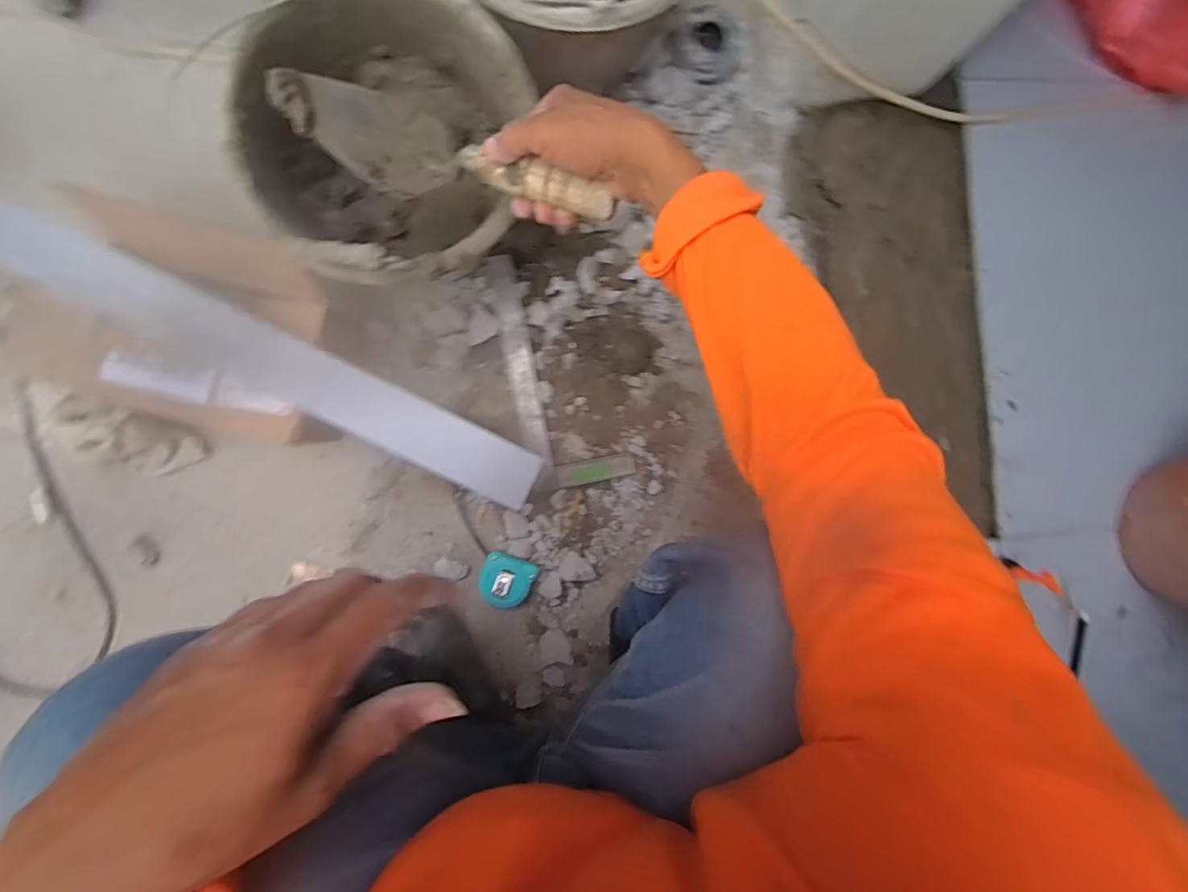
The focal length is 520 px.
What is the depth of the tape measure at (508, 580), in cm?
64.9
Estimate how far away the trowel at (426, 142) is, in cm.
43.0
